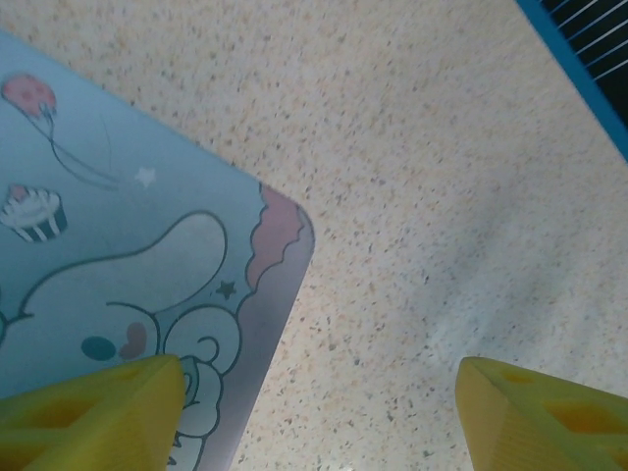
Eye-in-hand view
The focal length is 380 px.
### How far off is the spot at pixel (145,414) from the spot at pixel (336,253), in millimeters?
158 mm

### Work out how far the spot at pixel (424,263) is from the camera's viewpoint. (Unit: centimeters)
25.1 cm

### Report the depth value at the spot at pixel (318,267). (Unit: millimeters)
217 mm

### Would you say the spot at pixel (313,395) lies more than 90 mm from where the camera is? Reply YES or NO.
YES

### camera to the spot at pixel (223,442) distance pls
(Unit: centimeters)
10.6 cm

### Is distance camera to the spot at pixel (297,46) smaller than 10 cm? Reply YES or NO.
NO

